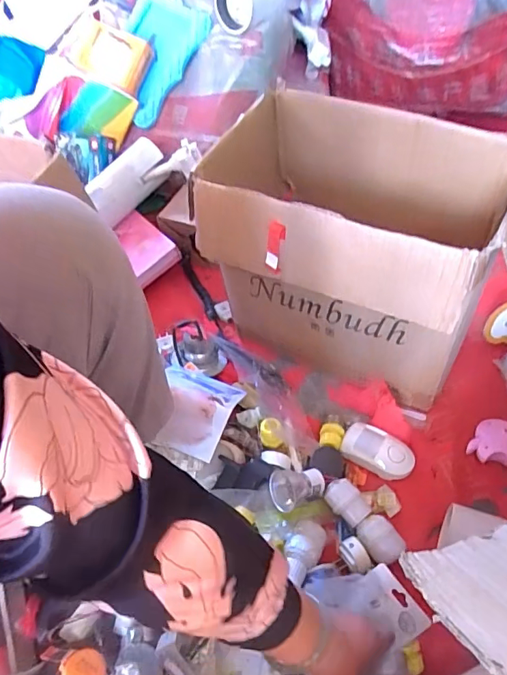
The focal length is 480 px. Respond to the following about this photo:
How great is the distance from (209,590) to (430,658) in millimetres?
366

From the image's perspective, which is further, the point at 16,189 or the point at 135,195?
the point at 135,195

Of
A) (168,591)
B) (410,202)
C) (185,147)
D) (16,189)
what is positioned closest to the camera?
(168,591)

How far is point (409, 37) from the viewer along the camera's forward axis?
1.012 meters

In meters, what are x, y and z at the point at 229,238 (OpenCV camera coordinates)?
(-0.027, -0.117, 0.647)

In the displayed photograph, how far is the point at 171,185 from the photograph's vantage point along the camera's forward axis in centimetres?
101.6

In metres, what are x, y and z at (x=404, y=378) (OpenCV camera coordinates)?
(0.225, 0.065, 0.695)

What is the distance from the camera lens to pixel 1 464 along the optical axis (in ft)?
0.611

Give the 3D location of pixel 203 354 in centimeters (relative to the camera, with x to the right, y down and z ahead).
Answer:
(-8.1, 3.6, 80.4)

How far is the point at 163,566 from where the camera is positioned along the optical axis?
28.6cm

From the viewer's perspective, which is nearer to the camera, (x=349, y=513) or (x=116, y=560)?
(x=116, y=560)

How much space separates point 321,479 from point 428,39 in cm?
85.5

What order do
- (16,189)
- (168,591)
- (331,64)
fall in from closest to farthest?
(168,591), (16,189), (331,64)

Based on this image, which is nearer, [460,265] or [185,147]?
[460,265]

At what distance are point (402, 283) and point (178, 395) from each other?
342 mm

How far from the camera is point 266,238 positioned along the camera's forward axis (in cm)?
60.5

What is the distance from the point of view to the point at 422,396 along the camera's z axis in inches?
28.02

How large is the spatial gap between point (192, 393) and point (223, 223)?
0.761ft

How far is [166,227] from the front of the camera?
976 mm

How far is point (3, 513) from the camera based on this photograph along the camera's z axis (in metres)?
0.192

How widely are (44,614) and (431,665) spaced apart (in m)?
0.495

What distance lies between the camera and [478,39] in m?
0.991

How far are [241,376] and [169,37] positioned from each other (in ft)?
2.317
